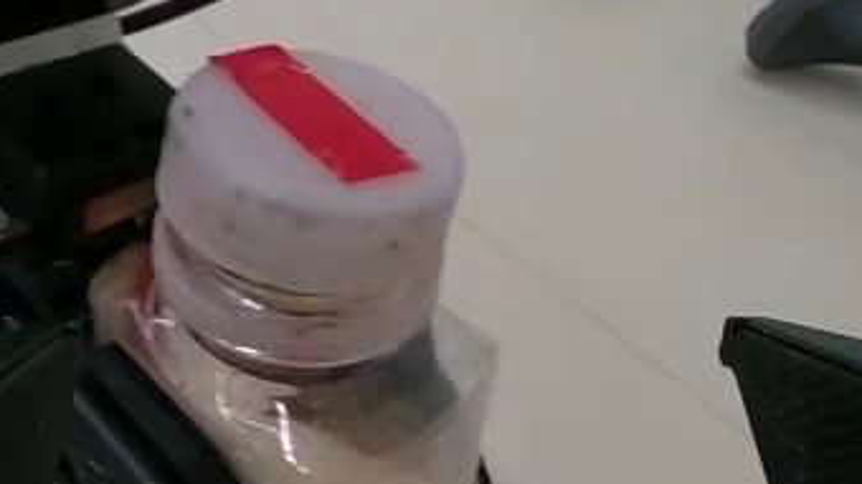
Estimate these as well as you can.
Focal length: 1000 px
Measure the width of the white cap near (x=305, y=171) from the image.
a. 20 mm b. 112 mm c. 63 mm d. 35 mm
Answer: d. 35 mm
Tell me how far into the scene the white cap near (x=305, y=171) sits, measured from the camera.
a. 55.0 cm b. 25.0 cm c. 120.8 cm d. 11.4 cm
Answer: d. 11.4 cm
